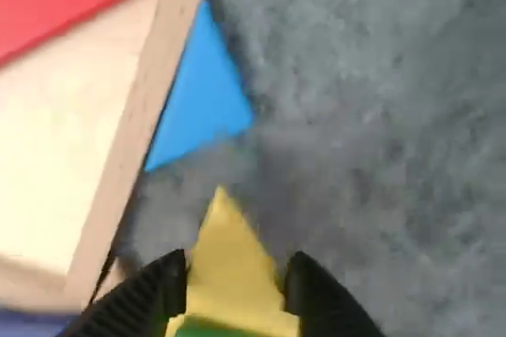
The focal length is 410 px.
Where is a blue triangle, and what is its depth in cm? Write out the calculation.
Pixel: (199, 115)
Opposite edges: (172, 84), (252, 112)
Size in pixels = sqrt((252 - 172)^2 + (112 - 84)^2) = 85 px
True size: about 2.3 cm
Depth = focal length * true size / size in pixels = 410 * 2.3 / 85 = 11.1 cm
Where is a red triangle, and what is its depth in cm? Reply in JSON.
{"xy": [12, 15], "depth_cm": 10.1}
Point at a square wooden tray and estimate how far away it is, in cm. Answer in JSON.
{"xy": [143, 142], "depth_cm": 11.6}
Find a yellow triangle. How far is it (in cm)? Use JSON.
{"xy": [231, 271], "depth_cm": 13.1}
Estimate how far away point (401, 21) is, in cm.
11.5
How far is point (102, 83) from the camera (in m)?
0.12
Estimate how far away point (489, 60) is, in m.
0.12
